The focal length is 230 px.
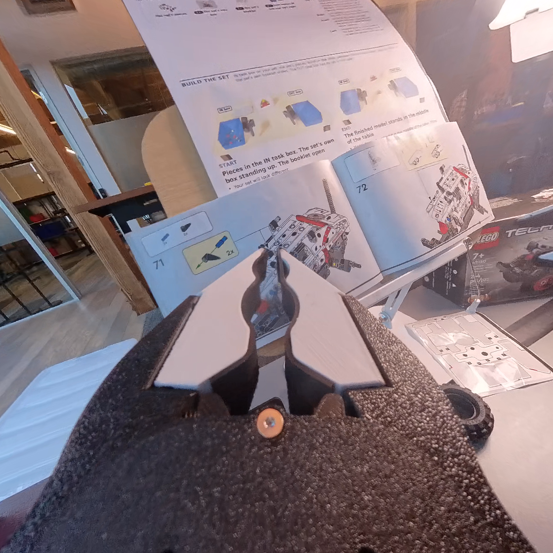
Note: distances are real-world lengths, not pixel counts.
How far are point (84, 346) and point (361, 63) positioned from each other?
260.0 centimetres

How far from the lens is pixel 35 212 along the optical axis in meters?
4.079

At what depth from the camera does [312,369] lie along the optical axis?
6.8 cm

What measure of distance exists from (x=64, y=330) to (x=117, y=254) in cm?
119.1

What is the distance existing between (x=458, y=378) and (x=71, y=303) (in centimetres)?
413.4

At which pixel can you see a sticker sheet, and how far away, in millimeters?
(478, 350), 309 millimeters

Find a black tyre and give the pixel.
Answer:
[467,416]

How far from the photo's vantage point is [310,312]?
88 mm

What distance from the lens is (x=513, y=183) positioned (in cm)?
46.5

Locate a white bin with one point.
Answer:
(45,404)

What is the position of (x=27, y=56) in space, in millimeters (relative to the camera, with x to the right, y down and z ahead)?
(-2426, -2143, 2260)

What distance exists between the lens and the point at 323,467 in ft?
0.149

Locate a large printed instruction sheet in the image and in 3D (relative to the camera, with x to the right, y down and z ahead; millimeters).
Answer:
[299,104], at (22, -168, 227)

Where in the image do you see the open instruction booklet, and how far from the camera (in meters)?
(299,239), 0.203 meters

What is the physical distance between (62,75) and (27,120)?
1630 millimetres

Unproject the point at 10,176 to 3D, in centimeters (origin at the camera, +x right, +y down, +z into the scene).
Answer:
(-437.6, -164.5, 381.3)

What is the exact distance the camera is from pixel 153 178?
7.54 inches

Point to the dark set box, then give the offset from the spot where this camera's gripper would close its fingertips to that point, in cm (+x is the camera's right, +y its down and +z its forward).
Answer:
(508, 263), offset (33.9, -0.5, 18.6)

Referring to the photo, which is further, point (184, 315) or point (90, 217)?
point (90, 217)

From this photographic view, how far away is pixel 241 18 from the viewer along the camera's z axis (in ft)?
0.781

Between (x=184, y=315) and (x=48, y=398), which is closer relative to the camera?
(x=184, y=315)

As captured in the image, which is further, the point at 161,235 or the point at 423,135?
the point at 423,135

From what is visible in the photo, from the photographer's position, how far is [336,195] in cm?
21.7
